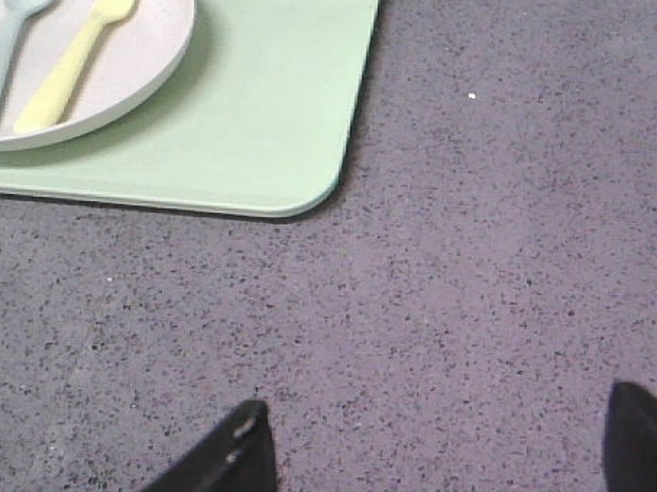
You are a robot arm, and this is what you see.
**Question:** Measure the gap from the fingertips to the plate at pixel x=139, y=52. (in mm) Number only.
**Answer:** 429

**Question:** The distance from the gripper fingertips to the light-green tray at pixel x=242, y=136 is what (mm)? Number only.
**Answer:** 341

